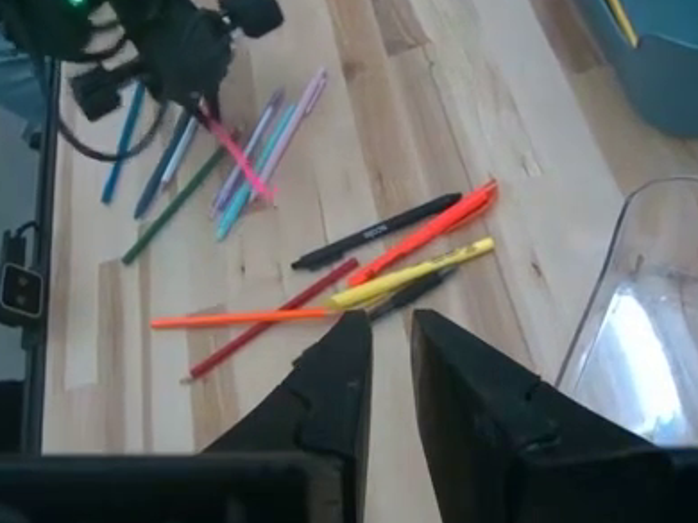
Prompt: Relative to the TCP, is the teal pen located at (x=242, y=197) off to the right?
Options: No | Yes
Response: No

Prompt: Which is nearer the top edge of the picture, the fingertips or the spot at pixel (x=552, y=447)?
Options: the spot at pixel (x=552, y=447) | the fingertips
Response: the fingertips

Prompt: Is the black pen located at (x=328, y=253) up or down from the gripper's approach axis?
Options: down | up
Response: down

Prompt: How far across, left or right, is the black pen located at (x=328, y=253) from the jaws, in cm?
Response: left by 1.5 centimeters

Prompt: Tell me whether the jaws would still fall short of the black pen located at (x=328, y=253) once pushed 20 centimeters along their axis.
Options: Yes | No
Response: Yes

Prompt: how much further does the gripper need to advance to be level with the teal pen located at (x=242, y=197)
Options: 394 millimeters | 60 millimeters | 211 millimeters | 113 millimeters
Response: 394 millimeters

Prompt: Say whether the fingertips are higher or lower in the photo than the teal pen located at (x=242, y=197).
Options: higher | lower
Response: lower

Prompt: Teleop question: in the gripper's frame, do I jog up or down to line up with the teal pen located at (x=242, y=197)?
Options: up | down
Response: down

